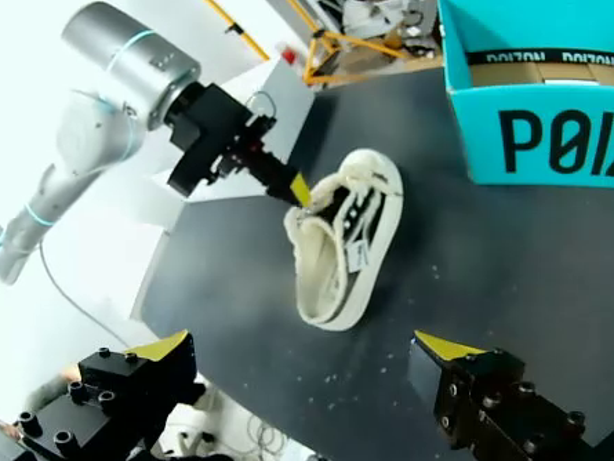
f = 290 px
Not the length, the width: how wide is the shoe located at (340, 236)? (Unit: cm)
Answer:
13.5
